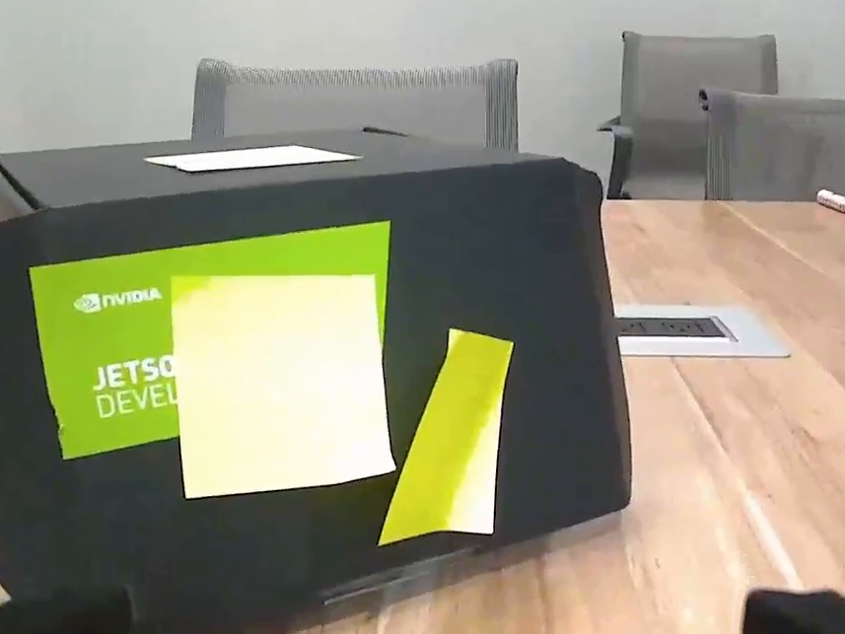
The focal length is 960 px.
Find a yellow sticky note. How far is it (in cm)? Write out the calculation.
Pixel: (275, 353)
Edge pixels: (273, 275), (289, 488)
Apparent size = sqrt((289 - 273)^2 + (488 - 275)^2) = 214 px
Real size ≈ 7.6 cm
Depth = focal length * real size / apparent size = 960 * 7.6 / 214 = 34.1 cm
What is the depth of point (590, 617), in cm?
36.0
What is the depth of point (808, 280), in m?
0.847
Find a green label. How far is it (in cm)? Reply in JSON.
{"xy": [100, 313], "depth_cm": 31.4}
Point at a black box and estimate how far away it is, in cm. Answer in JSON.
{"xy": [494, 238], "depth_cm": 38.1}
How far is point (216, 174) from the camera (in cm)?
37.5
